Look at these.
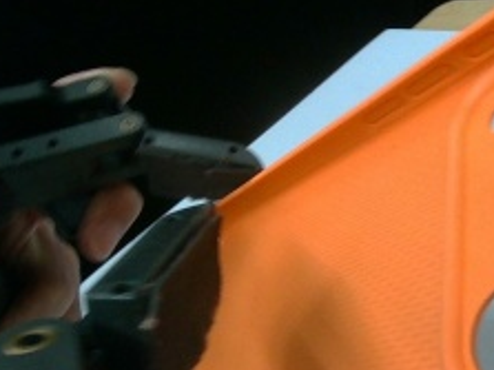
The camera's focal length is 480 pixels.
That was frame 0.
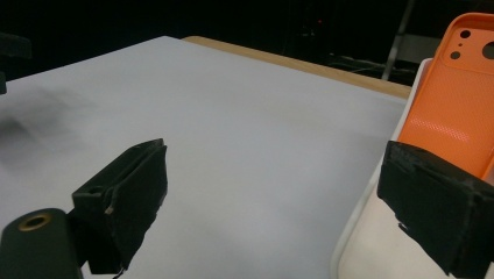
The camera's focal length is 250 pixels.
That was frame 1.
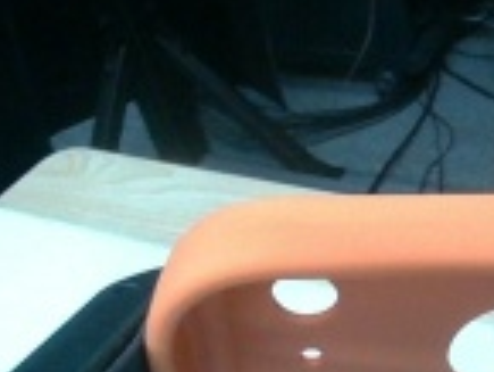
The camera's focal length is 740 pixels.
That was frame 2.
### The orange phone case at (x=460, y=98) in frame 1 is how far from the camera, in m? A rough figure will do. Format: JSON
{"result_m": 0.24}

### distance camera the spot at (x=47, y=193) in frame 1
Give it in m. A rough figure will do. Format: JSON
{"result_m": 0.24}

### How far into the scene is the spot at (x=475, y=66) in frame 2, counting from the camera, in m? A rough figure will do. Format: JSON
{"result_m": 1.75}

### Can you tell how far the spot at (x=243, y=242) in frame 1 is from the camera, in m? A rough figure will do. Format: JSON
{"result_m": 0.20}

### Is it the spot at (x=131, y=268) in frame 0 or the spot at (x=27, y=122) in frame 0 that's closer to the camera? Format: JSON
{"result": "spot at (x=131, y=268) in frame 0"}

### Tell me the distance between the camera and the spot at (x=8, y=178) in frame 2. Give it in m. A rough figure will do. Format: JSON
{"result_m": 1.46}

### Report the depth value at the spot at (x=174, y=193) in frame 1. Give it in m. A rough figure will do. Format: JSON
{"result_m": 0.24}

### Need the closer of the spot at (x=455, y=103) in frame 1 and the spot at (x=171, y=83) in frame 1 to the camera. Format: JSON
{"result": "spot at (x=455, y=103) in frame 1"}

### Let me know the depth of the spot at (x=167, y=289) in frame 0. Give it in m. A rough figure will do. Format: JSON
{"result_m": 0.09}

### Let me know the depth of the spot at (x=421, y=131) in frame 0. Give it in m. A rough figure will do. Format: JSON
{"result_m": 0.09}

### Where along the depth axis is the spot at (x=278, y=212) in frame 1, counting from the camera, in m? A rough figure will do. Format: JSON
{"result_m": 0.22}

